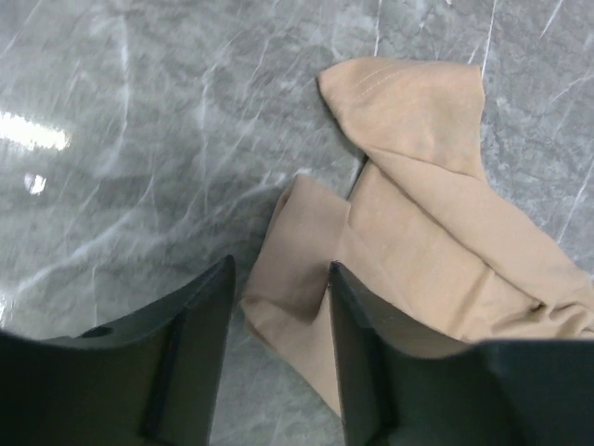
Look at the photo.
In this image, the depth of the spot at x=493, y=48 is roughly 25.5cm.
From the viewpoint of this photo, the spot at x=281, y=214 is 17.0cm away.
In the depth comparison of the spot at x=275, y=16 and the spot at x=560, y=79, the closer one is the spot at x=275, y=16.
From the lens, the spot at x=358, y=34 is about 19.9cm away.
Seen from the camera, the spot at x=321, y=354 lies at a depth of 19.5cm.
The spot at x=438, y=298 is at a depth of 24.8cm.
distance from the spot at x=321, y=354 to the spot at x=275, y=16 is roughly 17.3cm
